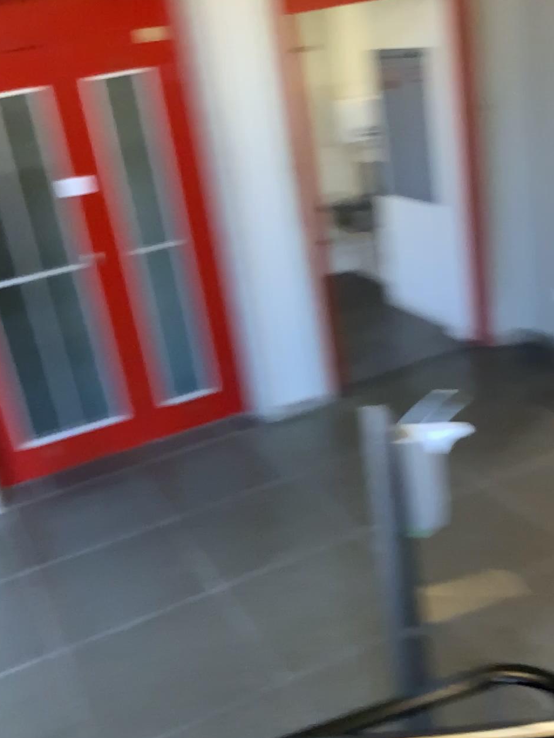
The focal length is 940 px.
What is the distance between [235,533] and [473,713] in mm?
1790

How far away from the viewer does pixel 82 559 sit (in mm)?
4255

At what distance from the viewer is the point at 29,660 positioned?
362 cm

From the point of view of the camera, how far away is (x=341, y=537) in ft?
13.3

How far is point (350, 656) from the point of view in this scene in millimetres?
3323

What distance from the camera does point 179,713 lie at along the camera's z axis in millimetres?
3202

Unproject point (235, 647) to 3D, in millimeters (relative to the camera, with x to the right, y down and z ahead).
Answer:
(-152, 1039, 3486)

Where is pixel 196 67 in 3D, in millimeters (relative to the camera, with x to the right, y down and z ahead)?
(-397, -1495, 4768)

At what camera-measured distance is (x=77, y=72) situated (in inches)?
185

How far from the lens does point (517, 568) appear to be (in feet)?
11.9

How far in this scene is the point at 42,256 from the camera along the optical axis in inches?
191

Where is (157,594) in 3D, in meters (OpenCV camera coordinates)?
(-0.50, 0.94, 3.90)

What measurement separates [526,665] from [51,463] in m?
2.85

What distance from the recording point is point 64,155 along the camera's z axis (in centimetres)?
480
